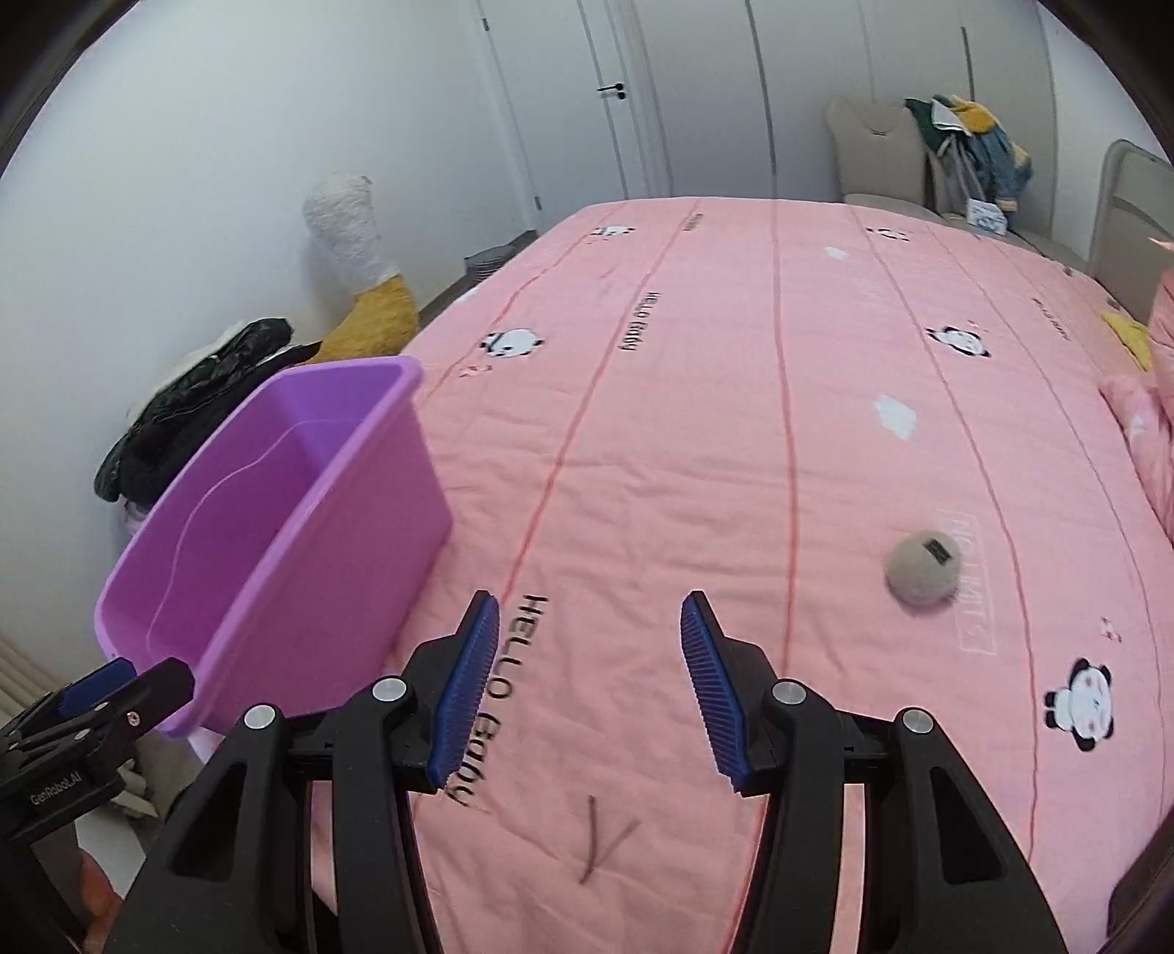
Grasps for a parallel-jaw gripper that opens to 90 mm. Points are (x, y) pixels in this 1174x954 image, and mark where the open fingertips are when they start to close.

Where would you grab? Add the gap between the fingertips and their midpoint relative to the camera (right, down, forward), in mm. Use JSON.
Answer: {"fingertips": [[886, 545], [957, 605]], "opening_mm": 90, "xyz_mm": [291, 64, 314]}

